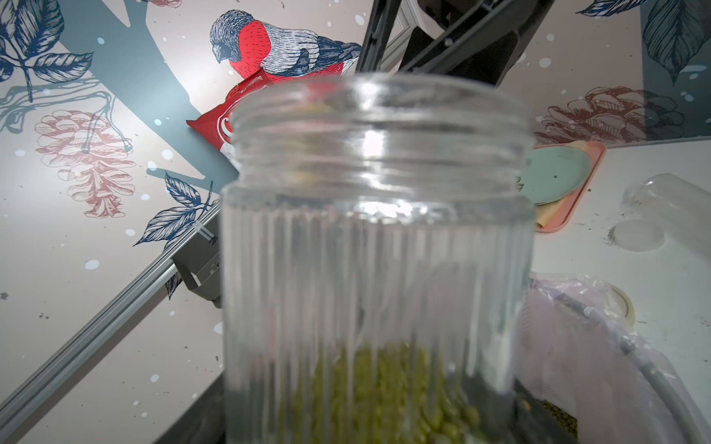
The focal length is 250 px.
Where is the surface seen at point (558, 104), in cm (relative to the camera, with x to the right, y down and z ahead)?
(52.3, -27.0, 63.7)

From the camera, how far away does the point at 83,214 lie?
0.41 meters

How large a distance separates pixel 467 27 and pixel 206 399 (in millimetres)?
140

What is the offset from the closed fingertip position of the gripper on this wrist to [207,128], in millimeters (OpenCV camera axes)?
(-270, -202, 365)

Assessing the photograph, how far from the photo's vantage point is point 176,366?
0.50 metres

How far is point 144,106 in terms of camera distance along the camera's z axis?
449mm

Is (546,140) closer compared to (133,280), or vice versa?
(133,280)

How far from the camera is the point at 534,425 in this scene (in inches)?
2.24

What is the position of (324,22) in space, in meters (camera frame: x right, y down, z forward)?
(-0.070, -0.443, 0.608)

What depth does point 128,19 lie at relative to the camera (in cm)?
43.0

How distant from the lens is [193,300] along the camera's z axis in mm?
509

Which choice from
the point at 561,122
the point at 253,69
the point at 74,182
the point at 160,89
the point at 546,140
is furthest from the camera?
the point at 546,140

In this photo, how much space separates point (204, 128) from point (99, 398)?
0.48 m

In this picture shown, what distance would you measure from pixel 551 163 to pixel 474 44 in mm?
676

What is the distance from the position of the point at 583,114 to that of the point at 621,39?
16.1cm

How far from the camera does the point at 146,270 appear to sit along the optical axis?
17.29 inches

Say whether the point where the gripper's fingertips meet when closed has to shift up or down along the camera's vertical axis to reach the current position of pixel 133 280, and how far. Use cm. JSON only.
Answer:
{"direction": "down", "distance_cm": 5.4}

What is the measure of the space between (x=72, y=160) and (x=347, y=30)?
618mm

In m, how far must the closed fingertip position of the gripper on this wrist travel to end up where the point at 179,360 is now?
0.58

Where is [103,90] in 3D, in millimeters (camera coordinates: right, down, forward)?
(-422, -199, 419)

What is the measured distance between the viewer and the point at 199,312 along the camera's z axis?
51.7 centimetres

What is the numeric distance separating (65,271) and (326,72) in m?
0.62

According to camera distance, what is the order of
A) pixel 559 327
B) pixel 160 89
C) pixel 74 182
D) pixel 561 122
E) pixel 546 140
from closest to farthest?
pixel 559 327, pixel 74 182, pixel 160 89, pixel 561 122, pixel 546 140

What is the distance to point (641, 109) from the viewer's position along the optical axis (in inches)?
21.51

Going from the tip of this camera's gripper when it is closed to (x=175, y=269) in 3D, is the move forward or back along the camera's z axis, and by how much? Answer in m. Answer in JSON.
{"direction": "forward", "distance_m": 0.350}

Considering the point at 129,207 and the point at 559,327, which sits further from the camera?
the point at 129,207

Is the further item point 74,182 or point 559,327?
point 74,182
